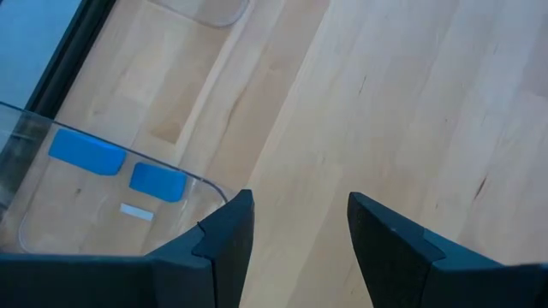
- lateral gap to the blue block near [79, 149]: 22 cm left
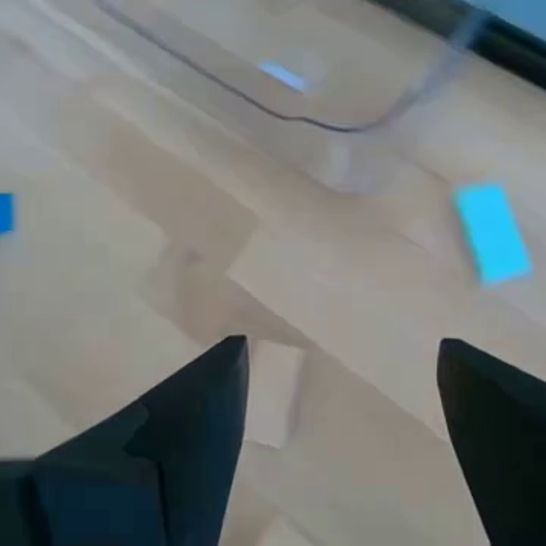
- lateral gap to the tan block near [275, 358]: 3 cm left
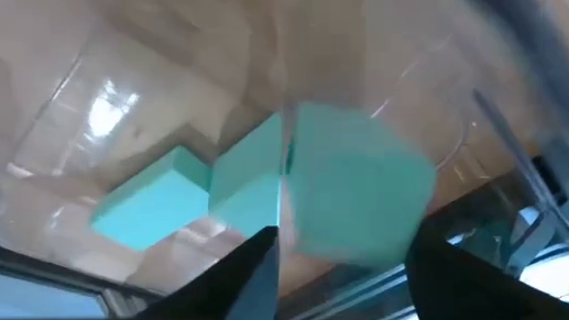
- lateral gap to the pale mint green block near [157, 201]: 8 cm left
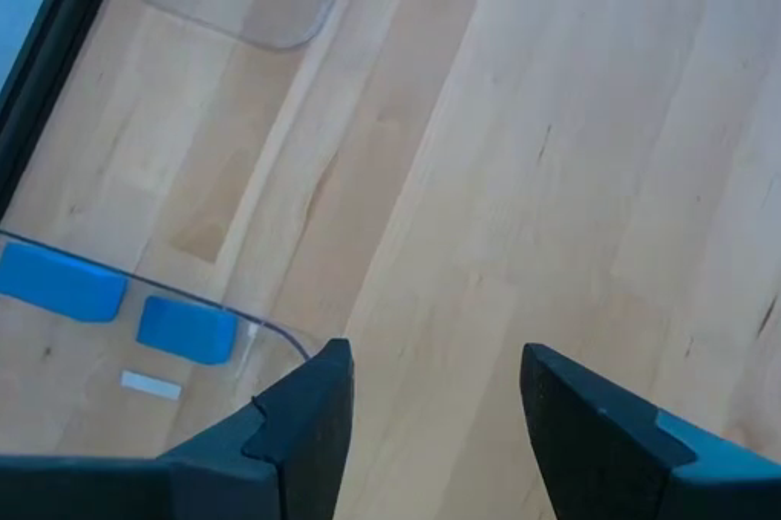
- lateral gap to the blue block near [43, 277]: 22 cm left
